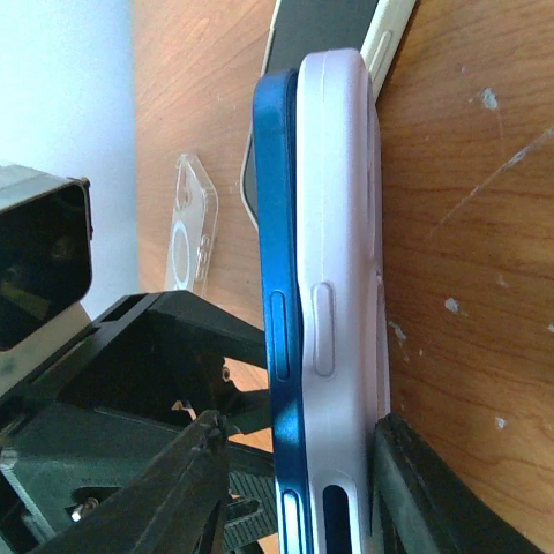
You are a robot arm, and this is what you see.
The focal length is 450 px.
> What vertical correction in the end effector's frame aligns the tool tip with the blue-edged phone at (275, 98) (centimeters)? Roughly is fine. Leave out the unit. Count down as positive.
-6
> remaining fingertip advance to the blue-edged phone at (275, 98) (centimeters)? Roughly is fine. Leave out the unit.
2
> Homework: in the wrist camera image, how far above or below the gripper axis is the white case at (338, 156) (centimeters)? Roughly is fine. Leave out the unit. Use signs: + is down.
-5
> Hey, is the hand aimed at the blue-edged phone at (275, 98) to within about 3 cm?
nope
